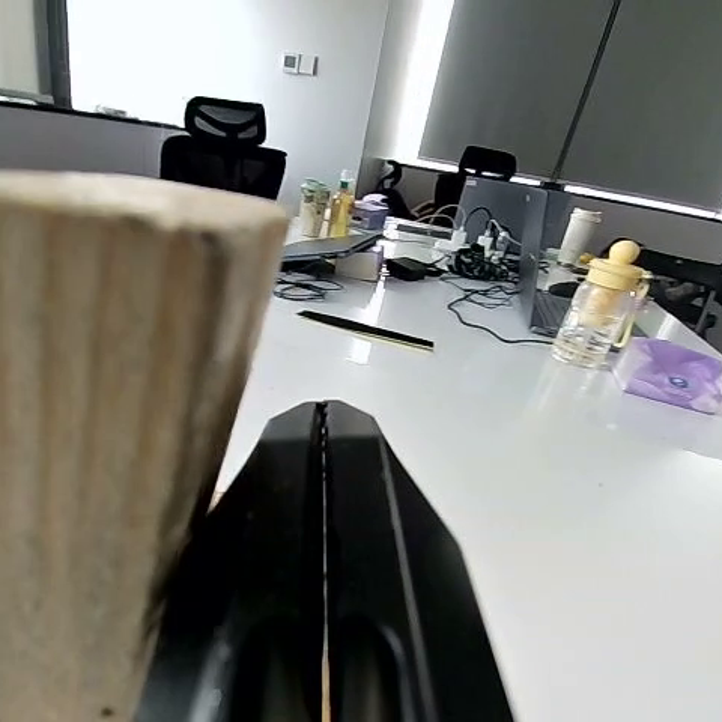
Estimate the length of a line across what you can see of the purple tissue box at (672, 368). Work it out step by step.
Actual size ≈ 8.3 cm
Endpoints: (663, 401), (678, 347)
Apparent size = √((678 - 663)² + (401 - 347)²) = 56 px
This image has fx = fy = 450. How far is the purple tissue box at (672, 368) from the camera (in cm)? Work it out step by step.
Distance = focal length · actual size / apparent size = 450 · 8.3 / 56 = 66.7 cm
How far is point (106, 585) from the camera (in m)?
0.06
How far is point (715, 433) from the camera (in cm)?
57.7
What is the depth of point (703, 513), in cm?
42.3
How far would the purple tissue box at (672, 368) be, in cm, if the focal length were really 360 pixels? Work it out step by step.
Distance = focal length · actual size / apparent size = 360 · 8.3 / 56 = 53.4 cm
